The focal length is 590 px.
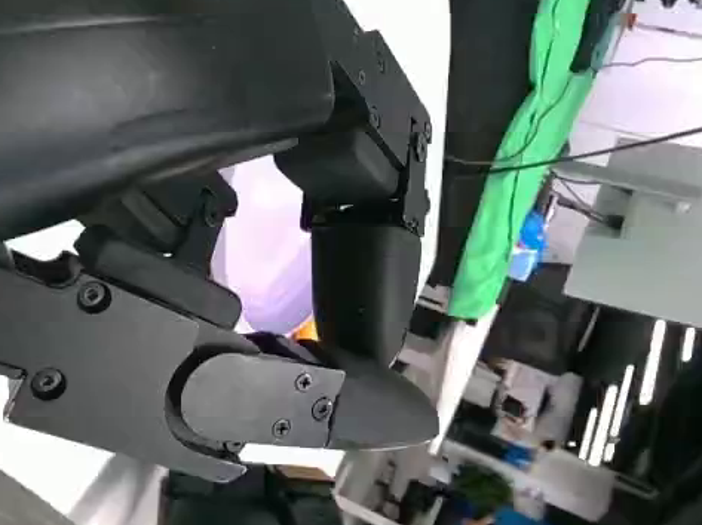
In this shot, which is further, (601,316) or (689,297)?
(601,316)

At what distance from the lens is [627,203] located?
1.308 meters

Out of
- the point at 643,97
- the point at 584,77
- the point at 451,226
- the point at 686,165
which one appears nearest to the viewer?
the point at 451,226

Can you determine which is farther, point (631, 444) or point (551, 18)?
point (631, 444)

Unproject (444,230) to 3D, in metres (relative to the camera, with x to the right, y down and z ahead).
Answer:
(0.135, -0.046, 0.855)

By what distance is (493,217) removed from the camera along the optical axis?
2.608 ft

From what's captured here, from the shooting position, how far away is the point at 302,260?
425mm

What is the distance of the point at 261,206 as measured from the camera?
355 millimetres

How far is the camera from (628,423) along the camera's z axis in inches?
174.42

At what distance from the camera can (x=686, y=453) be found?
4064mm

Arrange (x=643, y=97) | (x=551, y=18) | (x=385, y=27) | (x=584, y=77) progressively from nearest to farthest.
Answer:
(x=385, y=27)
(x=551, y=18)
(x=584, y=77)
(x=643, y=97)

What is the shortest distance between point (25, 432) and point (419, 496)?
12.988 feet

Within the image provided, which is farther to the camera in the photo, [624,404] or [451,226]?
[624,404]

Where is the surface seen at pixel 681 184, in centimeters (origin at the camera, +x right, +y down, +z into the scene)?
(71.2, -16.8, 126.4)

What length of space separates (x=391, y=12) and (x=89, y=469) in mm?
383

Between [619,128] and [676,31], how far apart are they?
350 mm

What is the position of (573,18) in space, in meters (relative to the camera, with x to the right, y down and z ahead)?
(0.272, -0.300, 0.722)

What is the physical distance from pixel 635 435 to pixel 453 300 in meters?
4.203

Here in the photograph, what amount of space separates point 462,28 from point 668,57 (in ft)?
4.304

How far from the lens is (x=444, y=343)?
1172 mm

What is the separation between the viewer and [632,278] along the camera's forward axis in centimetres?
119.9

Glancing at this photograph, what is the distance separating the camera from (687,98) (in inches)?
67.04

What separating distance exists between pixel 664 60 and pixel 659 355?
325.9cm
